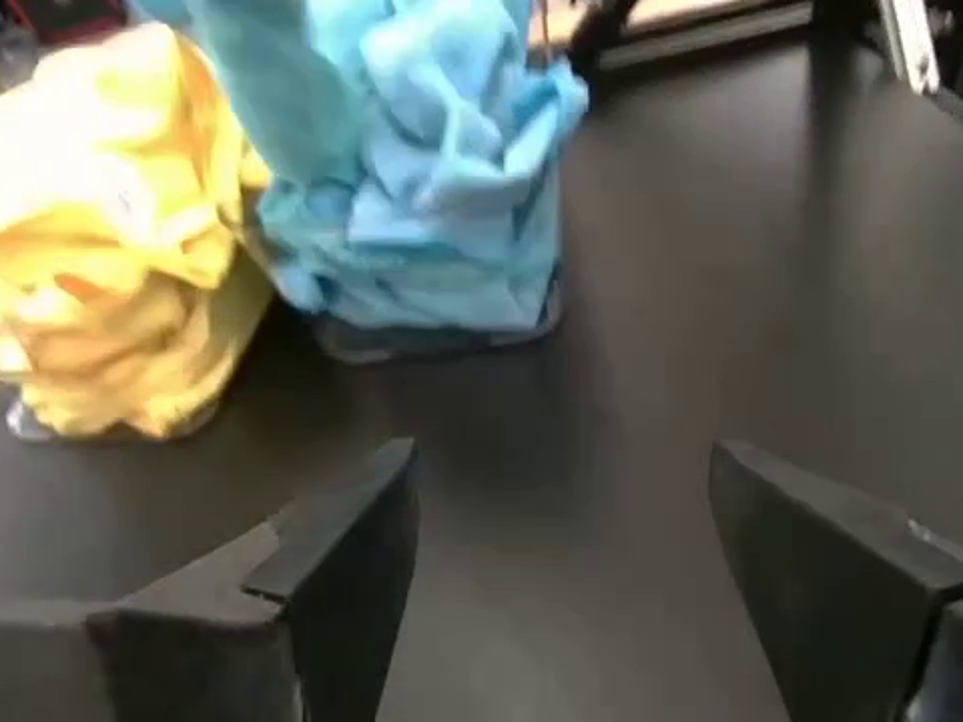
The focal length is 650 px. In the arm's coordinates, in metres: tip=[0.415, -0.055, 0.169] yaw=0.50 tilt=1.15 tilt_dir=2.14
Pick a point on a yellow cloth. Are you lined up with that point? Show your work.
Yellow cloth: pixel (65, 273)
Going straight down, the gripper lands: below the image
Gap right in the image ≈ -0.221 m
Gap up in the image ≈ 0.173 m
Image right, in the arm's axes = (cos(yaw), sin(yaw)) = (cos(0.50), sin(0.50)) = (0.878, 0.479)
Image up, in the arm's axes = (-sin(yaw), cos(yaw)) = (-0.479, 0.878)
Move = gap right · image right + gap up · image up = -0.221 · (0.878, 0.479) + 0.173 · (-0.479, 0.878) = (-0.277, 0.046) m
Target = tip + move = (0.415, -0.055) + (-0.277, 0.046) = (0.138, -0.009) m
Distance to move = √((-0.277)² + 0.046²) = 0.281 m
Lined up (within 0.02 m)? 0.281 ≥ 0.02, so no
